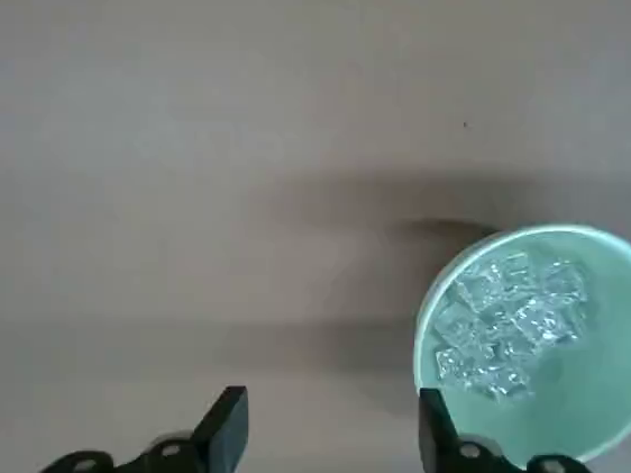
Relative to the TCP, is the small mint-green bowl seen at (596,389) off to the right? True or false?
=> True
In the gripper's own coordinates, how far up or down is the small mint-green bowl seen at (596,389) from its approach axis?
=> 2.4 centimetres down
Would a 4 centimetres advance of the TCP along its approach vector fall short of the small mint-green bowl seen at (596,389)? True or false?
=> True
